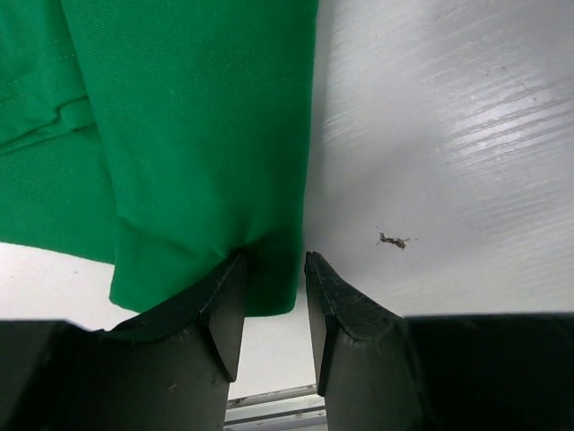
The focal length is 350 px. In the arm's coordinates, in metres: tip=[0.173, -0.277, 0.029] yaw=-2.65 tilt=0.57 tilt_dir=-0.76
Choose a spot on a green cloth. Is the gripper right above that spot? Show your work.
Green cloth: at (156, 125)
Going straight down, the gripper lands at: (276, 257)
Offset right in the image: about -0.040 m
Offset up in the image: about 0.056 m
Image right, in the arm's axes = (cos(yaw), sin(yaw)) = (cos(-2.65), sin(-2.65)) = (-0.882, -0.472)
Image up, in the arm's axes = (-sin(yaw), cos(yaw)) = (0.472, -0.882)
Move = offset right * image right + offset up * image up = -0.040 * (-0.882, -0.472) + 0.056 * (0.472, -0.882) = (0.062, -0.031) m
Target = tip + move = (0.173, -0.277) + (0.062, -0.031) = (0.235, -0.308) m
Distance to move = sqrt(0.062^2 + (-0.031)^2) = 0.069 m
Lined up (within 0.02 m)? 0.069 >= 0.02, so no
